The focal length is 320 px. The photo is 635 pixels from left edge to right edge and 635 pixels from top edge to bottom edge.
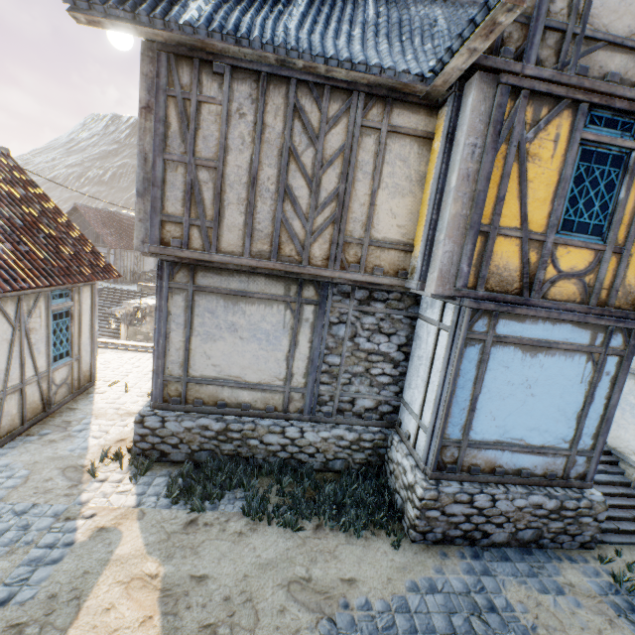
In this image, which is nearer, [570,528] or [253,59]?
[253,59]

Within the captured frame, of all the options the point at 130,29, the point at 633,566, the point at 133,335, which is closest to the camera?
the point at 130,29

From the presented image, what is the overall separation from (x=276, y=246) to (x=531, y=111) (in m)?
4.08

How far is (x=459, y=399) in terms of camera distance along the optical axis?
503cm

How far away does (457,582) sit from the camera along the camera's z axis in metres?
4.57

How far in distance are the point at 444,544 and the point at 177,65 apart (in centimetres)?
848

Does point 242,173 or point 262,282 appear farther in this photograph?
point 262,282

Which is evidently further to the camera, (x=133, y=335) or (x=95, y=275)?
(x=133, y=335)

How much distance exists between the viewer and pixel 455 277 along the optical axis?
4723mm

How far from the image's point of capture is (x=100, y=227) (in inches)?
1009

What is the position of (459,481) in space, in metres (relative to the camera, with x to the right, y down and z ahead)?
(2.36, 2.72, 5.26)

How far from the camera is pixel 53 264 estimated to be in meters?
7.15

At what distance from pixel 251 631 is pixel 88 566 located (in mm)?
2284

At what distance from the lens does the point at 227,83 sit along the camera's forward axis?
471 centimetres

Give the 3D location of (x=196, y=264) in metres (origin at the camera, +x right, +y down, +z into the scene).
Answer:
(-2.17, -0.95, 5.71)

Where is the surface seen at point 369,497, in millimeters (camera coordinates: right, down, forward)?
(961, 3321, 5855)

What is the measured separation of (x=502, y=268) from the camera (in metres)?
4.77

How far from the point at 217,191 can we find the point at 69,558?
5461 mm

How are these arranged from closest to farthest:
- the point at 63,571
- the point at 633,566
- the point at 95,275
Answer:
the point at 63,571
the point at 633,566
the point at 95,275

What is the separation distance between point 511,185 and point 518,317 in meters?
1.93

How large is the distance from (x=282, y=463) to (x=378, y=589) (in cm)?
270

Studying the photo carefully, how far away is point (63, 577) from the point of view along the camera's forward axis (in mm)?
3930

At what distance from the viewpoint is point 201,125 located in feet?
15.8
